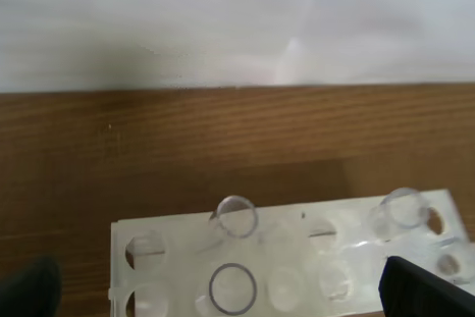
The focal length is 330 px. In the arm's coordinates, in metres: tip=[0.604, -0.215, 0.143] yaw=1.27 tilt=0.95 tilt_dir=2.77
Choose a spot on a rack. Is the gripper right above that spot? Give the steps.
Rack: pixel (296, 267)
Spot straight below the gripper: (205, 294)
Error right in the image ≈ 0.042 m
Error up in the image ≈ 0.013 m
Image right, in the arm's axes = (cos(yaw), sin(yaw)) = (cos(1.27), sin(1.27)) = (0.296, 0.955)
Image up, in the arm's axes = (-sin(yaw), cos(yaw)) = (-0.955, 0.296)
Move = error right * image right + error up * image up = 0.042 * (0.296, 0.955) + 0.013 * (-0.955, 0.296) = (0.000, 0.044) m
Goal = tip + move = (0.604, -0.215) + (0.000, 0.044) = (0.604, -0.171) m
Distance to move = sqrt(0.000^2 + 0.044^2) = 0.044 m
Lined up (within 0.02 m)? 0.044 >= 0.02, so no
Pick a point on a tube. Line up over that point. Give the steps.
Tube: pixel (401, 208)
Spot straight below the gripper: (205, 294)
Error right in the image ≈ 0.096 m
Error up in the image ≈ 0.044 m
Image right, in the arm's axes = (cos(yaw), sin(yaw)) = (cos(1.27), sin(1.27)) = (0.296, 0.955)
Image up, in the arm's axes = (-sin(yaw), cos(yaw)) = (-0.955, 0.296)
Move = error right * image right + error up * image up = 0.096 * (0.296, 0.955) + 0.044 * (-0.955, 0.296) = (-0.014, 0.105) m
Goal = tip + move = (0.604, -0.215) + (-0.014, 0.105) = (0.590, -0.110) m
Distance to move = sqrt((-0.014)^2 + 0.105^2) = 0.106 m
Lined up to begin with (within 0.02 m)? 0.106 >= 0.02, so no
